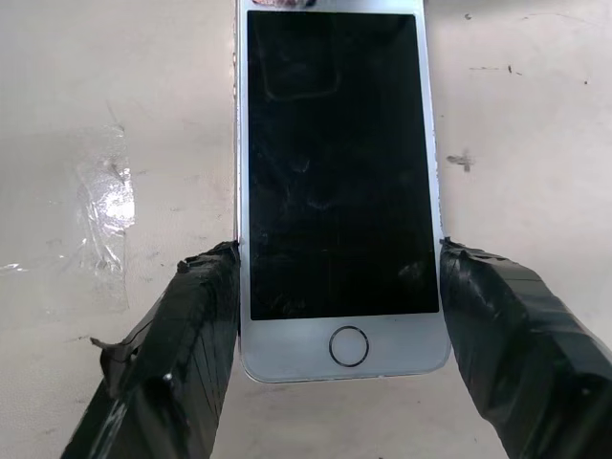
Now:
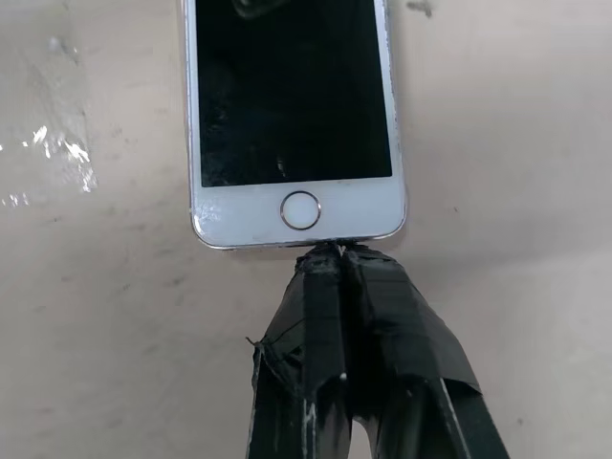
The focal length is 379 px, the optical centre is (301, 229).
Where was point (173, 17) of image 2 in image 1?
[223, 149]
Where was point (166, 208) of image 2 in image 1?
hidden
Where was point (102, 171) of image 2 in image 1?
[133, 292]
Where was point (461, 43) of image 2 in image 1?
[496, 197]
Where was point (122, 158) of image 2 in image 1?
[156, 281]
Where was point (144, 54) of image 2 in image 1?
[191, 180]
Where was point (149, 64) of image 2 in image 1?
[194, 191]
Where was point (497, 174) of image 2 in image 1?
hidden
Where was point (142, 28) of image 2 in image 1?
[191, 155]
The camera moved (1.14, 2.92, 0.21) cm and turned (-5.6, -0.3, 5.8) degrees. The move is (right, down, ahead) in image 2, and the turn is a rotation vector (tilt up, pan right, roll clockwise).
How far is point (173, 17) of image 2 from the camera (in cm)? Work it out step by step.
Match in image 1: (223, 149)
Lens distortion: small
Without the rotation = (223, 149) rotated by (5.6, 0.3, -5.8) degrees = (213, 118)
Shift in y = 118 - 17 = 101 px
Pixels from centre = 118 - 229 = -111 px
Depth = (focal length * move down - pixels from centre * move ahead) / shift = (379 * 2.92 - (-111) * 0.21) / 101 = (1106.68 - (-23.31)) / 101 = 1129.99 / 101 = 11.2 cm
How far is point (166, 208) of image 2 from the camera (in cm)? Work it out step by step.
Match in image 1: hidden, so can't triangulate
Depth by eye: about 10.8 cm
